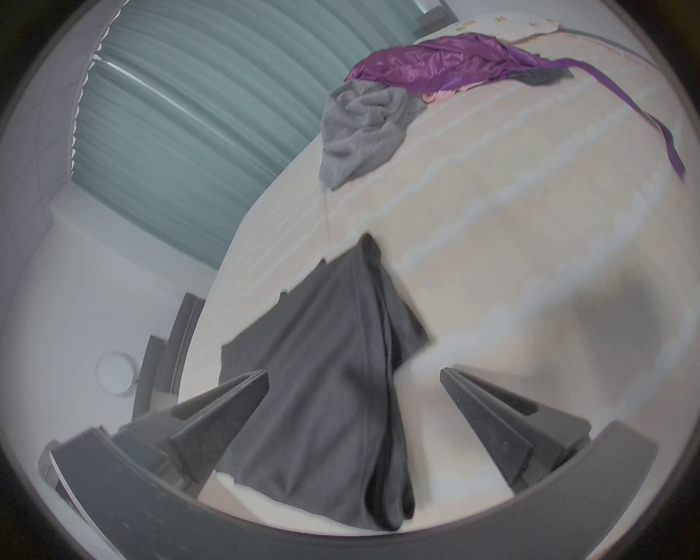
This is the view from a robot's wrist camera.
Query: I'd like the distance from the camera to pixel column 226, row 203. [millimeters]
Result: 1564 mm
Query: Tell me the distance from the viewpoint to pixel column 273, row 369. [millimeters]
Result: 170 mm
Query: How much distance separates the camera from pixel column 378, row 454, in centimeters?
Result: 8.3 cm
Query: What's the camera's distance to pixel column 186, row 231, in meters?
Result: 1.711 m
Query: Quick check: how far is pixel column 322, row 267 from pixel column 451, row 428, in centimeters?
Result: 16.7 cm
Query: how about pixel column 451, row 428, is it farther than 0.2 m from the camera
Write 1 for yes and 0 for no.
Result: 0
